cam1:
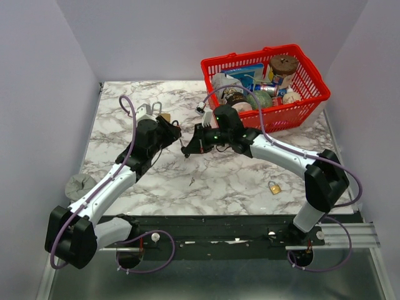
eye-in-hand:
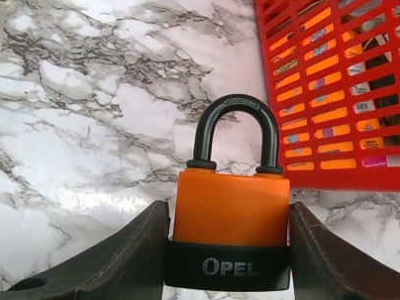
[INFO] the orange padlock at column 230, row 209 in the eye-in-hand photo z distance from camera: 13.6cm
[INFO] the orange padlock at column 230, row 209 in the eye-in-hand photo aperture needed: 4.0cm
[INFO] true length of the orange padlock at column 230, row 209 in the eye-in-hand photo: 6.9cm
